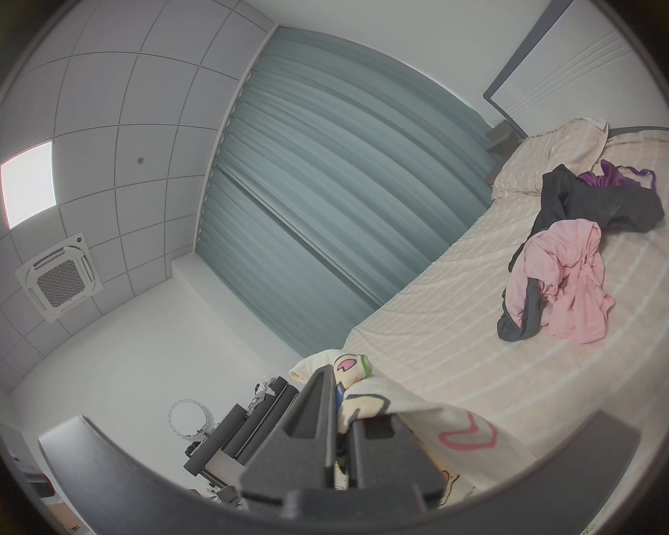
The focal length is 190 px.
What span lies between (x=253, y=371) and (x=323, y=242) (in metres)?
2.115

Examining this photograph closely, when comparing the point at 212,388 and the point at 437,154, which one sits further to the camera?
the point at 212,388

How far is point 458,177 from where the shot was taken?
45.39 inches

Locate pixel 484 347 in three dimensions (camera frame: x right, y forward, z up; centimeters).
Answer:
(40.8, 39.9, -21.5)

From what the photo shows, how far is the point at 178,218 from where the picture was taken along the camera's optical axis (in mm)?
2037

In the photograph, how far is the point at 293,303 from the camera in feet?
7.239

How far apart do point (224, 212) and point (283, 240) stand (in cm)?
97.6

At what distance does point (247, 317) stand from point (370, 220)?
87.13 inches

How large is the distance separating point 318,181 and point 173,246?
2.422 meters

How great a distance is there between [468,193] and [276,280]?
208.7 cm

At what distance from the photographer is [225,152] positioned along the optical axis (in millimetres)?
1798

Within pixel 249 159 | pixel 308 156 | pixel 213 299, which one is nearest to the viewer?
pixel 308 156

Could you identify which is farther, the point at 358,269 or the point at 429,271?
the point at 358,269

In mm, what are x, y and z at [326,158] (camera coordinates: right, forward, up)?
(-69, 1447, 916)

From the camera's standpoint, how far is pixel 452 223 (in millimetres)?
1271

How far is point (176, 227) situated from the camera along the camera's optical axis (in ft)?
6.912

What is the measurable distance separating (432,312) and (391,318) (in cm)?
38.3

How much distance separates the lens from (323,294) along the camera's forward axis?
77.66 inches

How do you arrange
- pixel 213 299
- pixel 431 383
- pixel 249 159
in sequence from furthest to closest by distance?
pixel 213 299, pixel 249 159, pixel 431 383

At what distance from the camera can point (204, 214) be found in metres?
2.313

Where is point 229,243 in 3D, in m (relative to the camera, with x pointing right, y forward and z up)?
(-1.389, 2.279, 0.323)

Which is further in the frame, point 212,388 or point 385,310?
point 212,388

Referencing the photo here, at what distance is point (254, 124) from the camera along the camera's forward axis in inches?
60.78
